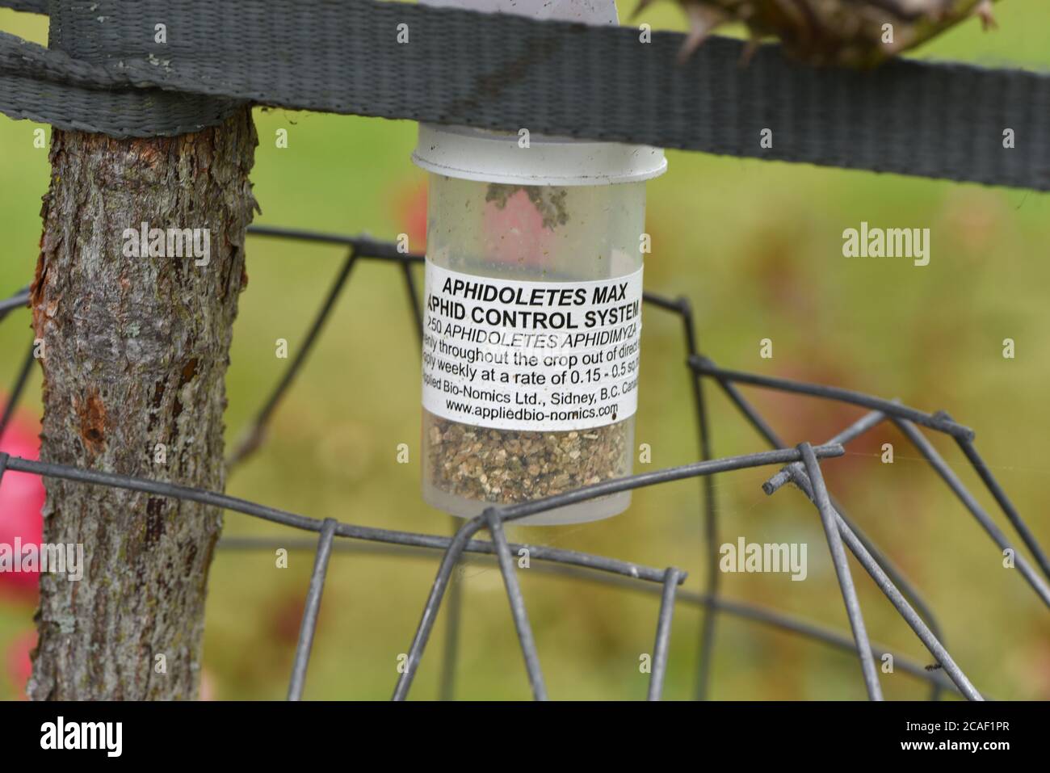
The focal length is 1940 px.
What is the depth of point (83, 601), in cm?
29.4
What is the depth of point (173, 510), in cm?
29.6
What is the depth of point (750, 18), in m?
0.225
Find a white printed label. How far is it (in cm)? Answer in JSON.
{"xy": [531, 350], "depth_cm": 27.3}
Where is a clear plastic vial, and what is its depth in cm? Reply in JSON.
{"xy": [555, 259], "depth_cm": 28.3}
